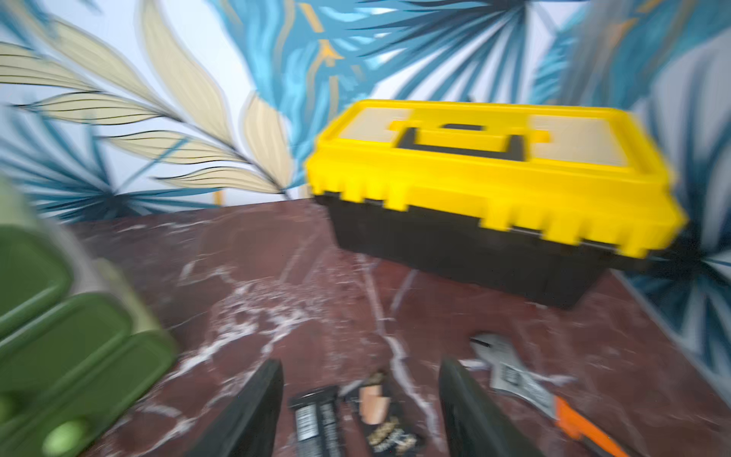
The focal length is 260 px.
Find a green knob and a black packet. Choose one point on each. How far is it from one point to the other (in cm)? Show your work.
Green knob: pixel (64, 437), depth ≈ 25.5 cm
Black packet: pixel (313, 405), depth ≈ 26.5 cm
Gap across the image ≈ 24.7 cm
Depth gap = 26.5 − 25.5 = 1.0 cm
Total distance = √(gap across the image² + depth gap²) = √(24.7² + 1.0²) = 24.7 cm
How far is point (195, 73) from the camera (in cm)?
41.5
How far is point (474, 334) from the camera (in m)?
0.311
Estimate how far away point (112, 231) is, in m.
0.545
